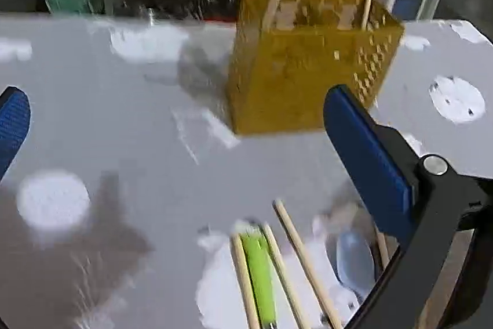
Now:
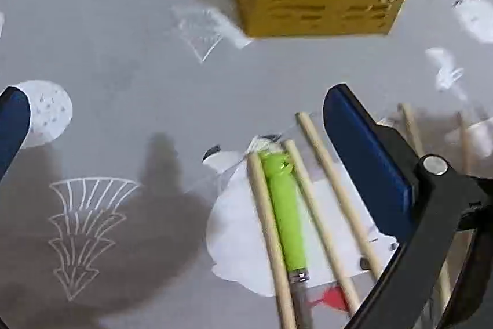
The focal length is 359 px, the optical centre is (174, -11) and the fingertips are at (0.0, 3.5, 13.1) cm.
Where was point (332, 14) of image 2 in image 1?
[311, 113]
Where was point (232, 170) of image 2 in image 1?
[218, 248]
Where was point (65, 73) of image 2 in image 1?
[77, 164]
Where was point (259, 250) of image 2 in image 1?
[238, 308]
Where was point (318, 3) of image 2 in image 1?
[299, 104]
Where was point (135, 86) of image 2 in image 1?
[139, 181]
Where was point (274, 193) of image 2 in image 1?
[252, 262]
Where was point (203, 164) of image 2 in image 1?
[195, 242]
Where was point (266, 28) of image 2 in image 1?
[252, 127]
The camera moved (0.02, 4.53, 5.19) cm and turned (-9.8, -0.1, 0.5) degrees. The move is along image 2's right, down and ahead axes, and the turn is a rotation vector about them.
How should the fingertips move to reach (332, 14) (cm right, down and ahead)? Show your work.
Same point in image 1: (311, 113)
Lens distortion: too large to triangulate
Depth by eye ≈ 28.7 cm
Right of the camera ≈ 13.6 cm
Down from the camera ≈ 2.1 cm
Offset = (right, down, depth) − fingertips = (13.6, 2.1, 28.7) − (0.0, 3.5, 13.1) = (13.6, -1.4, 15.6) cm
Between the fingers? no
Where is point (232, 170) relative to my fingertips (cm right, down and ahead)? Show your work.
Same point in image 1: (218, 248)
Lens distortion: too large to triangulate
Depth by eye ≈ 19.8 cm
Right of the camera ≈ 3.5 cm
Down from the camera ≈ 11.1 cm
Offset = (right, down, depth) − fingertips = (3.5, 11.1, 19.8) − (0.0, 3.5, 13.1) = (3.5, 7.6, 6.7) cm
Between the fingers? no
